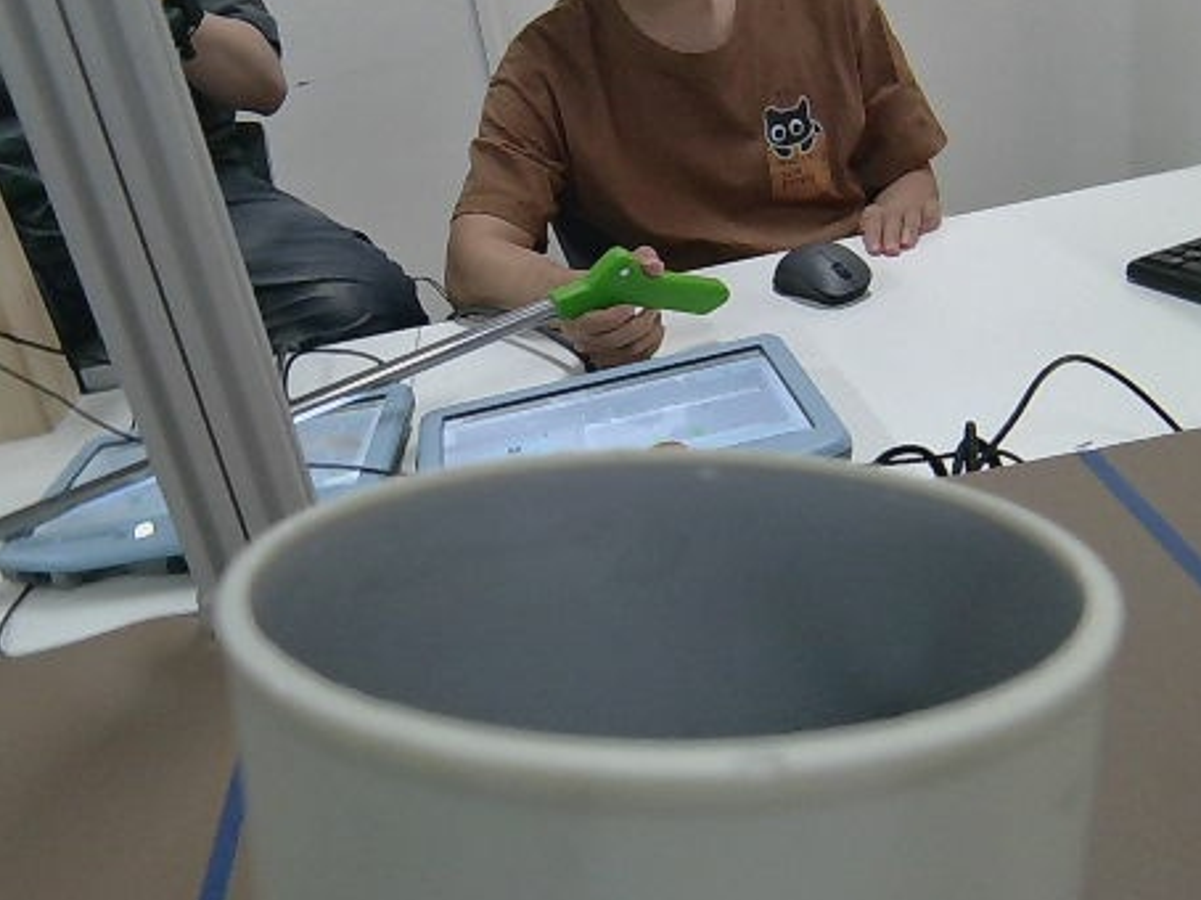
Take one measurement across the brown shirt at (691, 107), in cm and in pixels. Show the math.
Physical span: about 51.7 cm
Opposite edges: (472, 157), (903, 59)
Apparent span = sqrt((903 - 472)^2 + (157 - 59)^2) = 442 px
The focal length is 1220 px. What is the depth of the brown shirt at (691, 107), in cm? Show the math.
Distance = focal length * physical span / apparent span = 1220 * 51.7 / 442 = 142.7 cm
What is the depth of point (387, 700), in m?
0.132
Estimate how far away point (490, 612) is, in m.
0.135
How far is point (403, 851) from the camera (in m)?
0.079
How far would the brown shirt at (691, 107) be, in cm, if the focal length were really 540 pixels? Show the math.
Distance = focal length * physical span / apparent span = 540 * 51.7 / 442 = 63.2 cm
